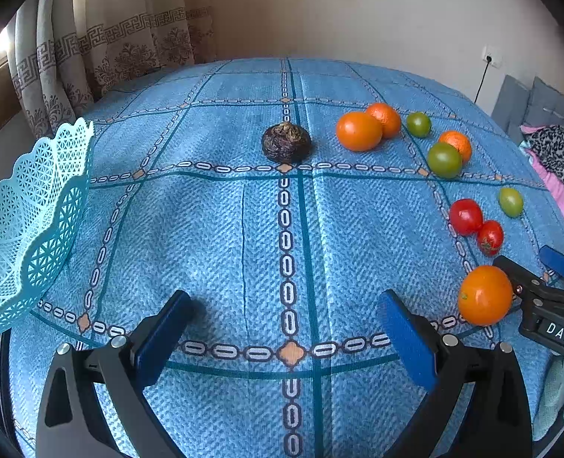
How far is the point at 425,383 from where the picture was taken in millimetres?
53

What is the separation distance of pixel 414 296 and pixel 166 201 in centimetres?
17.0

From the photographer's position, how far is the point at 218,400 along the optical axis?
82 millimetres

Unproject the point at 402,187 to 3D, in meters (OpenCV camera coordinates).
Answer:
(0.094, -0.033, 0.160)

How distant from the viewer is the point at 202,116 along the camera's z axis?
0.711 ft

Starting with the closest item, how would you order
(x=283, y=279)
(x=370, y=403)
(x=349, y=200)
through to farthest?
1. (x=370, y=403)
2. (x=283, y=279)
3. (x=349, y=200)

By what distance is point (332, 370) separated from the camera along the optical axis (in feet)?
0.299

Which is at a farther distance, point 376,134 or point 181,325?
point 376,134

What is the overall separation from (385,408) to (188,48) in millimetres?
903

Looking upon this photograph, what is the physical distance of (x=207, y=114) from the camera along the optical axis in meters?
0.219

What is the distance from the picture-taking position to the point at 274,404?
0.082 meters

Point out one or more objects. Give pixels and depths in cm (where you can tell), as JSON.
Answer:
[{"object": "blue patterned cloth", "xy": [218, 226], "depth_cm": 13.8}, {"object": "large green tomato", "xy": [444, 160], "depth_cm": 15.4}, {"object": "turquoise lattice basket", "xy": [32, 223]}, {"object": "little green tomato", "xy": [419, 124], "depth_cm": 19.5}]

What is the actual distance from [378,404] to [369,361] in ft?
0.079

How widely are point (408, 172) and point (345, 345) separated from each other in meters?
0.151

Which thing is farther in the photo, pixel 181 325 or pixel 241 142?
pixel 241 142

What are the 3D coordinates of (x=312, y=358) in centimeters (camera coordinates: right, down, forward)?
(1.4, 6.1, 9.5)

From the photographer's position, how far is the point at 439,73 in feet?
2.623

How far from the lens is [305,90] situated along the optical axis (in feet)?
0.851
